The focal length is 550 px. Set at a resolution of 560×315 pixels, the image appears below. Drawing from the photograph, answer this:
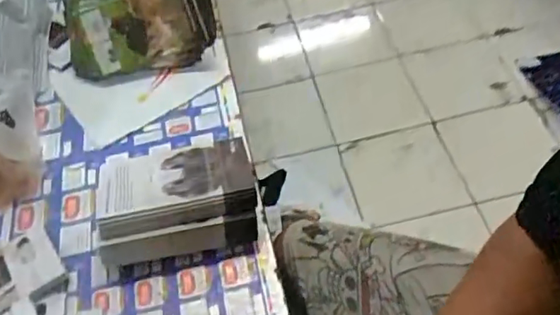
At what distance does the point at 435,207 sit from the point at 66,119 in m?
1.022

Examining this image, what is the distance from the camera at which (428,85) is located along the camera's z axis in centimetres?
171.4

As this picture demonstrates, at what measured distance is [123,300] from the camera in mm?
614

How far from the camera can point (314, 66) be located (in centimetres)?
180.9

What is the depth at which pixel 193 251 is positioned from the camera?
2.080ft

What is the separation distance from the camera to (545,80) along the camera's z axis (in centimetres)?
169.0

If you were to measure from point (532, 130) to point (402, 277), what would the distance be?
124.8 centimetres

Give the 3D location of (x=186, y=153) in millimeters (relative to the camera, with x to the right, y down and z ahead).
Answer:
(-114, -5, 668)

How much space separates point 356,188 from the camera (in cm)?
153.8

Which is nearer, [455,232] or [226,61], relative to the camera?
[226,61]

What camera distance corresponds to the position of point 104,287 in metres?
0.628

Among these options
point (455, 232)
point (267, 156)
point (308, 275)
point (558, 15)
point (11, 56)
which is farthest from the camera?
point (558, 15)

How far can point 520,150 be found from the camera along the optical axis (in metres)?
1.575

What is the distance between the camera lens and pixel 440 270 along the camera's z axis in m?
0.565

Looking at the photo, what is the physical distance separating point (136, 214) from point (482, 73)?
1.429m

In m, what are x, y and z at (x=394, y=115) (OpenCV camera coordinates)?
(0.346, -0.127, 1.661)

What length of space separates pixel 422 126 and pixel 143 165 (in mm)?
1140

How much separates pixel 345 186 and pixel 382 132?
0.213m

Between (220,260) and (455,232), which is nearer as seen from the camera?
(220,260)

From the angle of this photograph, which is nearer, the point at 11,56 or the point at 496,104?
the point at 11,56

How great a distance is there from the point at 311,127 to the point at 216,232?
3.533 ft

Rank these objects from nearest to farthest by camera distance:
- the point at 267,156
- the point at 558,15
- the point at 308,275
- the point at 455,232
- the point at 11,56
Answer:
the point at 308,275 → the point at 11,56 → the point at 455,232 → the point at 267,156 → the point at 558,15

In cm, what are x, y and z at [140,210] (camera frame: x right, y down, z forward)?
(-15.2, 5.7, 59.9)
